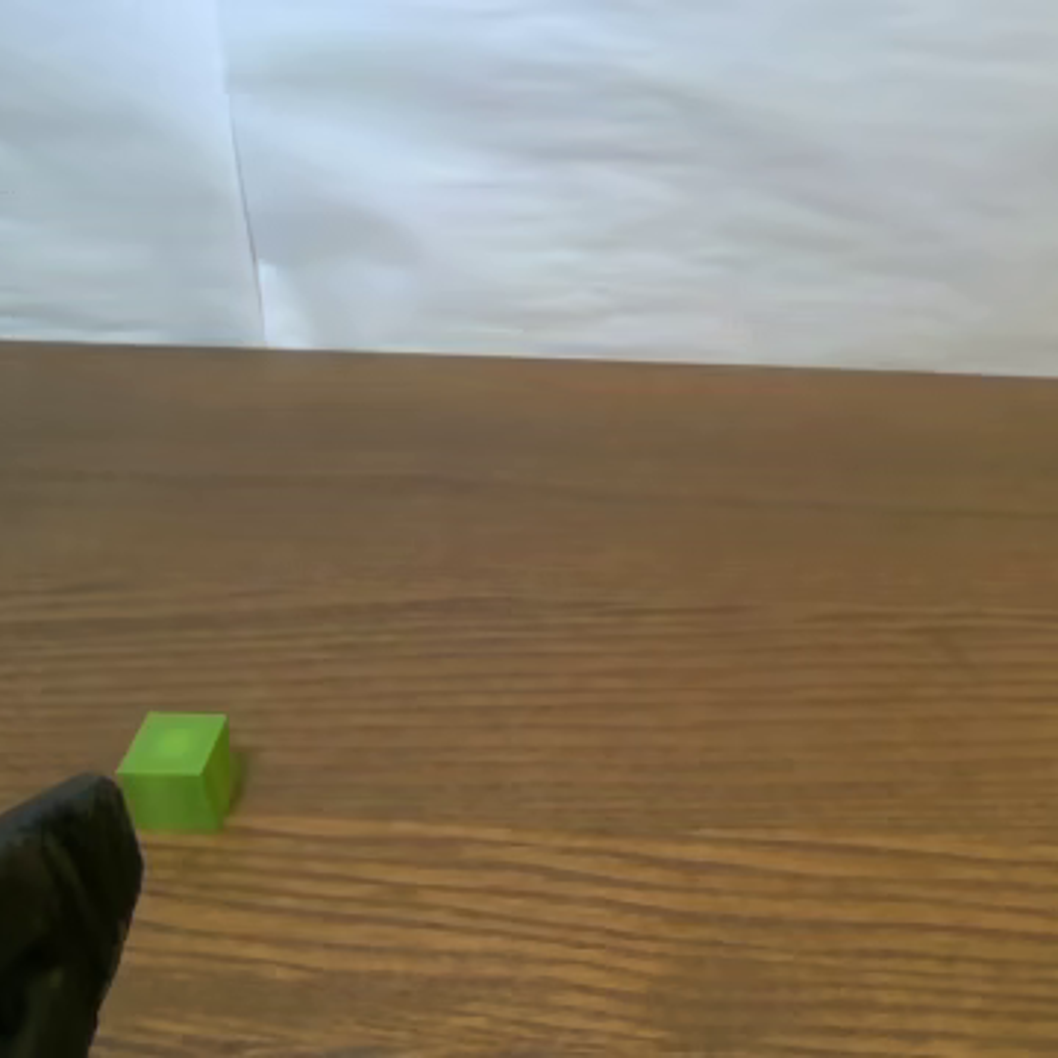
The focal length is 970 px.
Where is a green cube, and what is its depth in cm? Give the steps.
Pixel: (177, 765)
Edge pixels: (176, 715), (176, 830)
Size in the image = 830 - 715 = 115 px
Real size ≈ 3.6 cm
Depth = focal length * real size / size in the image = 970 * 3.6 / 115 = 30.4 cm
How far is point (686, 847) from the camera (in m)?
0.30
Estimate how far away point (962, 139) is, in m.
0.55
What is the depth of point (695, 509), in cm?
47.9
